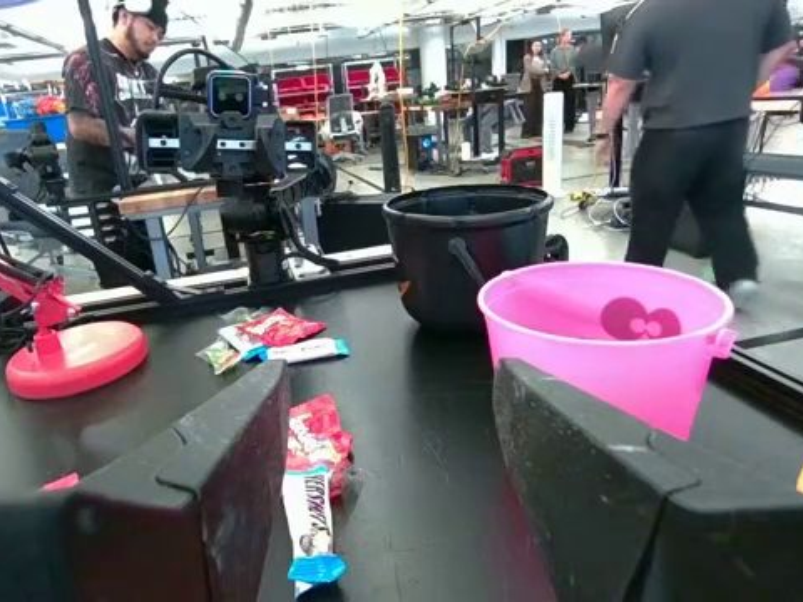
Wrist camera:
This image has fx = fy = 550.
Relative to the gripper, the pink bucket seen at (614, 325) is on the right.
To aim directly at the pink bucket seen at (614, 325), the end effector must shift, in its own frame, down.
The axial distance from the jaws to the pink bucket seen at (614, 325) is 0.278 m.
